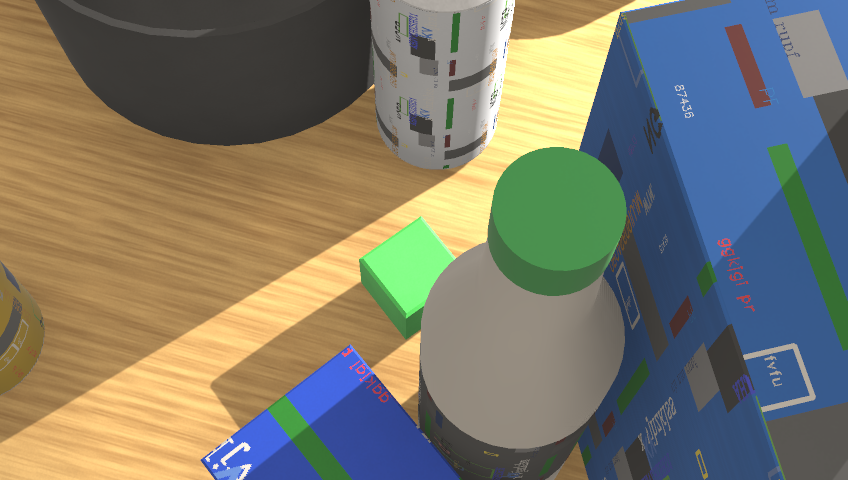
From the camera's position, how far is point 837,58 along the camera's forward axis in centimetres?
30.0

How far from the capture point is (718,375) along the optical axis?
0.951 feet

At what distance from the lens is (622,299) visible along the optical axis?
14.37 inches

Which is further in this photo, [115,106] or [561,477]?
[115,106]

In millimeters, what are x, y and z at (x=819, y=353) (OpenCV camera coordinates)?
(88, 25, 272)

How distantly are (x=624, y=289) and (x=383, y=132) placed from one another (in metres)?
0.188

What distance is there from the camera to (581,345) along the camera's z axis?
1.063 feet

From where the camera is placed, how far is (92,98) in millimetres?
540

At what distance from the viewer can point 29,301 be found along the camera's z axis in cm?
48.1

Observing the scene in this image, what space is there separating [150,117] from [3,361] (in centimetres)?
12.0

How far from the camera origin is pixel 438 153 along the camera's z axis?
0.509m

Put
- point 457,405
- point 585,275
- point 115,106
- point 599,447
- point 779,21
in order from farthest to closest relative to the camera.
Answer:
point 115,106 > point 599,447 > point 457,405 > point 779,21 > point 585,275

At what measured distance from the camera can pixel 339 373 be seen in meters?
0.419

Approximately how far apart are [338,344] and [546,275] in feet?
0.788

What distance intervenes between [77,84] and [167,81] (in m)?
0.084

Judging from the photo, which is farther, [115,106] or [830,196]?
[115,106]

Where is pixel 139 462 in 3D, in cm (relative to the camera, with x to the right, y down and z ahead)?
(-11.2, 8.8, 48.1)
